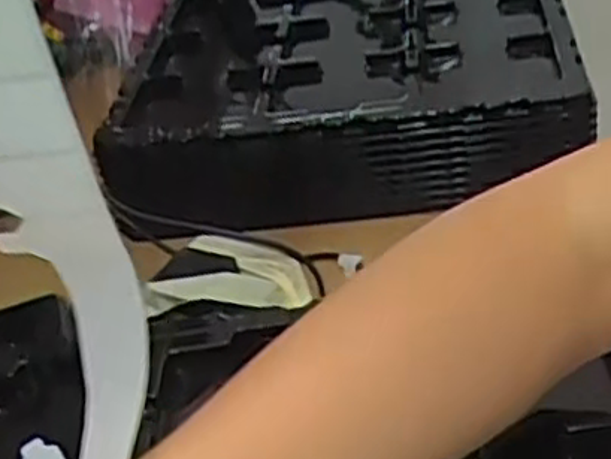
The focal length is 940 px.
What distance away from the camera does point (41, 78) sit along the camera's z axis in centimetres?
18.8

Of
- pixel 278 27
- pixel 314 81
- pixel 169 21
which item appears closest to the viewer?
pixel 314 81

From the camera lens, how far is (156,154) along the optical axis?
0.659 meters

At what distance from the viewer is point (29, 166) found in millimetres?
206

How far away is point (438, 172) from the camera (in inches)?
25.12

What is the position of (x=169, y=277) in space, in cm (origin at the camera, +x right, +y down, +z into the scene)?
(-7.8, 2.8, 54.6)

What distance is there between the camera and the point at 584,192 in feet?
1.024

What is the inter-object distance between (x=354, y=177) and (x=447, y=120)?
0.079 meters

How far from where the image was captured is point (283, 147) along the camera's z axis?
646mm

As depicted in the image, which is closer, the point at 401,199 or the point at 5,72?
the point at 5,72

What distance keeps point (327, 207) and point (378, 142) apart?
0.224 ft

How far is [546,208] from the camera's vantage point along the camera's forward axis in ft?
1.016

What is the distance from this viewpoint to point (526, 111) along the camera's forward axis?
1.966 feet

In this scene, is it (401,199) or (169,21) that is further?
(169,21)

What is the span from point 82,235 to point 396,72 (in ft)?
1.667

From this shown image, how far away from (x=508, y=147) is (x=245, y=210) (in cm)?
19.2

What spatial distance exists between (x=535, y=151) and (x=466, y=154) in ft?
0.154

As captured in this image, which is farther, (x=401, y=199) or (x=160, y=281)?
(x=401, y=199)

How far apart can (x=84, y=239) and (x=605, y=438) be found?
0.235 m

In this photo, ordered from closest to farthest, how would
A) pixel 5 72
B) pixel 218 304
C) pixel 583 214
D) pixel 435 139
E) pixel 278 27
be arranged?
pixel 5 72 → pixel 583 214 → pixel 218 304 → pixel 435 139 → pixel 278 27

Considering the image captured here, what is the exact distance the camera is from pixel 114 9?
0.822m

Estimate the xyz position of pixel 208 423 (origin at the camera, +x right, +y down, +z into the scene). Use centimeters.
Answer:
(-3.0, 6.0, 29.3)

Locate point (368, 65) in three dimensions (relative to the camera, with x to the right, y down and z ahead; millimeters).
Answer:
(48, -124, 711)
